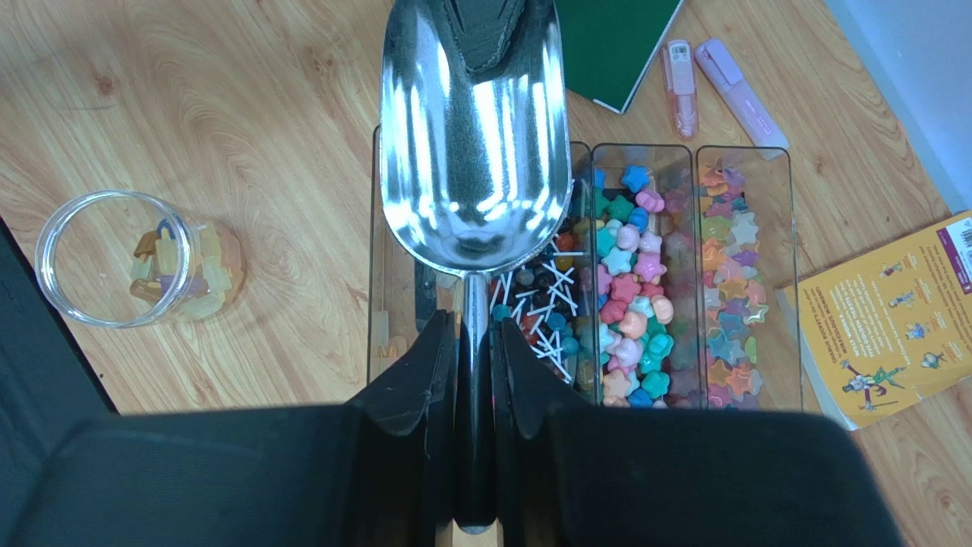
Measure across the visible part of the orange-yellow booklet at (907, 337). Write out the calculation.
True size ~ 12.8 cm
Endpoints: (871, 251), (931, 394)
Apparent size = sqrt((931 - 871)**2 + (394 - 251)**2) = 155 px
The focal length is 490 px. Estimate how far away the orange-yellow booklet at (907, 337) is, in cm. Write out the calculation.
Depth = focal length * true size / apparent size = 490 * 12.8 / 155 = 40.5 cm
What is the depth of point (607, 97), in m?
0.419
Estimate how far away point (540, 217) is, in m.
0.142
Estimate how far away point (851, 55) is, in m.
0.453
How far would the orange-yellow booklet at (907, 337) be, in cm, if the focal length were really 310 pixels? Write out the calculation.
Depth = focal length * true size / apparent size = 310 * 12.8 / 155 = 25.6 cm
